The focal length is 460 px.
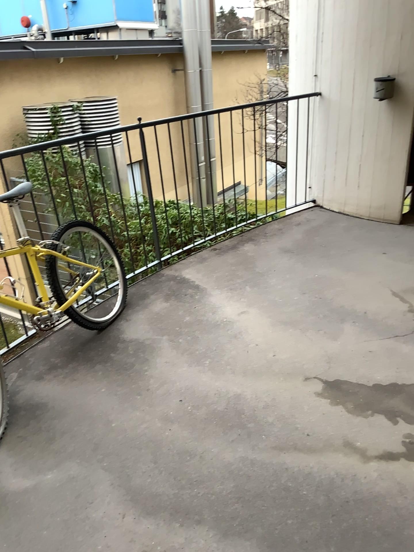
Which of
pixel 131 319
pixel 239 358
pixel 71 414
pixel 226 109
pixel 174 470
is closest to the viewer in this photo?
pixel 174 470

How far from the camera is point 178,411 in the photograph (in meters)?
1.98

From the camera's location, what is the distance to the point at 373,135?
3.75m

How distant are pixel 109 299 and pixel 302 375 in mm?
1211

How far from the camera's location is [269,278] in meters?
3.12

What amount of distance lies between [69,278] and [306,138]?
9.15ft

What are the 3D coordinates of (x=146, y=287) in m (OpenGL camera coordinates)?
(-0.40, -0.11, -3.05)

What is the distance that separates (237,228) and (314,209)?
95 centimetres

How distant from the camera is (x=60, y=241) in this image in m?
2.48

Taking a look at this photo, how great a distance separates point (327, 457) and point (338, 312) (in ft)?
3.59

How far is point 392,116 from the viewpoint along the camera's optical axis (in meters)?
3.61

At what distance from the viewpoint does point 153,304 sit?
9.36 ft

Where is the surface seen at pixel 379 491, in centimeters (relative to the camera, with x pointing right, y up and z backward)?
(60, -76, -157)

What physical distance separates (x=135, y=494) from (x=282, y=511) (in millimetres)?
508

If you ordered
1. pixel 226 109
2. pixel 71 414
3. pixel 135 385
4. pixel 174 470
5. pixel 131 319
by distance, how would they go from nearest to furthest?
pixel 174 470 < pixel 71 414 < pixel 135 385 < pixel 131 319 < pixel 226 109

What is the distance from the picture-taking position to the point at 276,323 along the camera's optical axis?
2.60 m

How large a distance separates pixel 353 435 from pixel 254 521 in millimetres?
554

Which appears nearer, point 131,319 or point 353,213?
point 131,319

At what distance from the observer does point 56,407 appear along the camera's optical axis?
2031 millimetres

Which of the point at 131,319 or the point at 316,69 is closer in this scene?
the point at 131,319

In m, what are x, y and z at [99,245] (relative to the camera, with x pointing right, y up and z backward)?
(-0.66, 0.15, -2.81)

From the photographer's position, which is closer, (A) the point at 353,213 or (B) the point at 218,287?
(B) the point at 218,287

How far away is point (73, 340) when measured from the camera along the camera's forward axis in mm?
2516
